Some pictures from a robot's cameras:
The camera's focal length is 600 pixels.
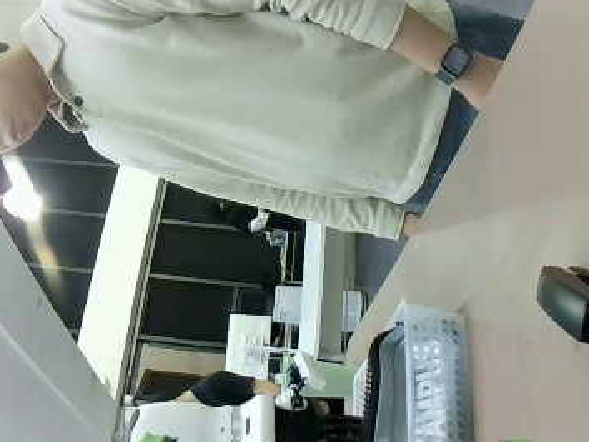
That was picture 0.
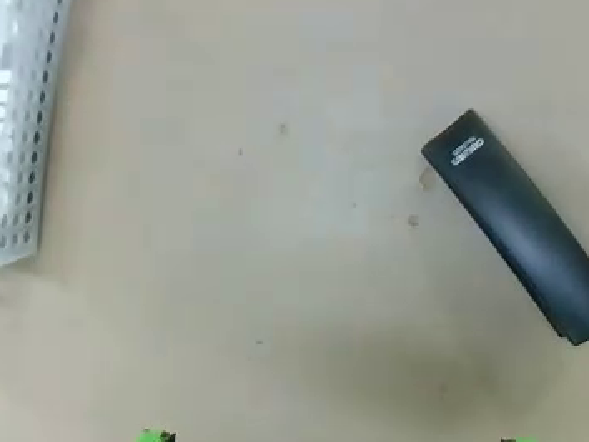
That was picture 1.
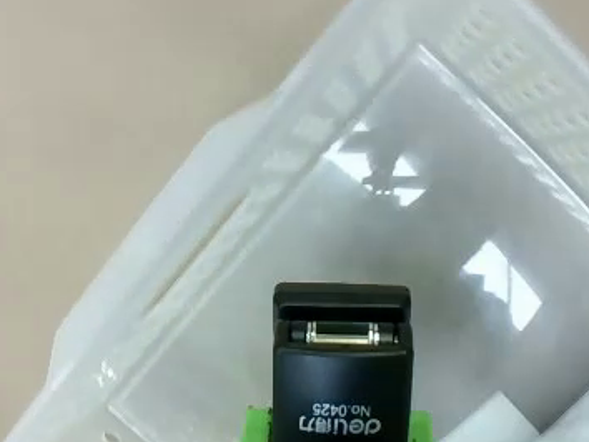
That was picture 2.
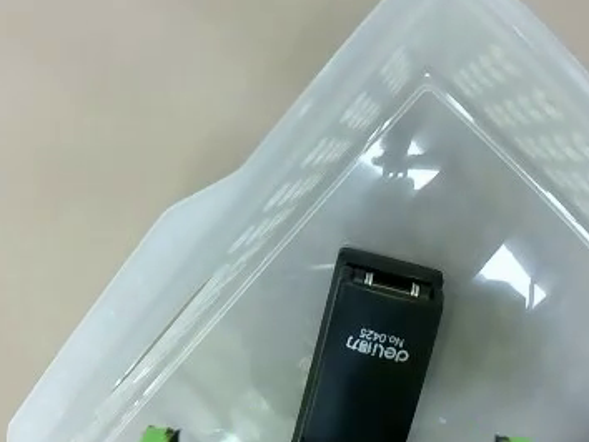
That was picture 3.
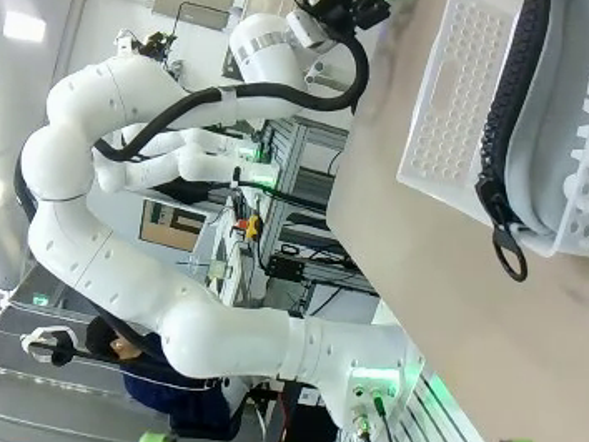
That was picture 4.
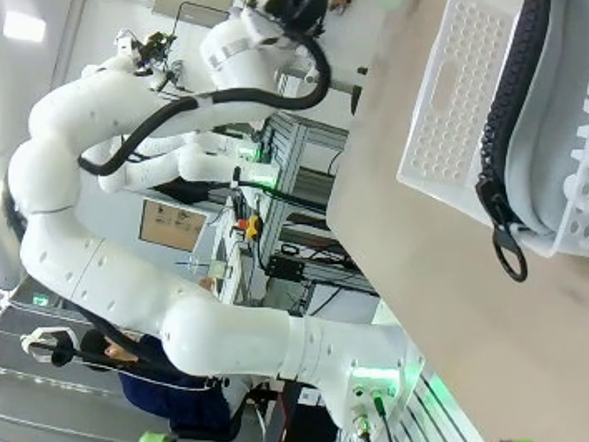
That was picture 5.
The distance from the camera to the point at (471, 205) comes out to 0.50 metres.
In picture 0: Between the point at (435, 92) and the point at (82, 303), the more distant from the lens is the point at (82, 303).
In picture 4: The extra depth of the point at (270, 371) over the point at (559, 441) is 0.55 metres.
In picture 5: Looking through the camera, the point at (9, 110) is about 3.84 metres away.
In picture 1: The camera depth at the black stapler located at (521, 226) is 0.24 metres.
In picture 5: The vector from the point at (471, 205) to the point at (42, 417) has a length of 3.67 metres.
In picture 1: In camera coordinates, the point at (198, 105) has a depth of 0.32 metres.
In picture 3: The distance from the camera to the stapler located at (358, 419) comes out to 0.17 metres.
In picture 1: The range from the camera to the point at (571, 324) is 0.23 metres.
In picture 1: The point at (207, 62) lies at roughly 0.32 metres from the camera.
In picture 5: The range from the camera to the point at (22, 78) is 3.95 metres.
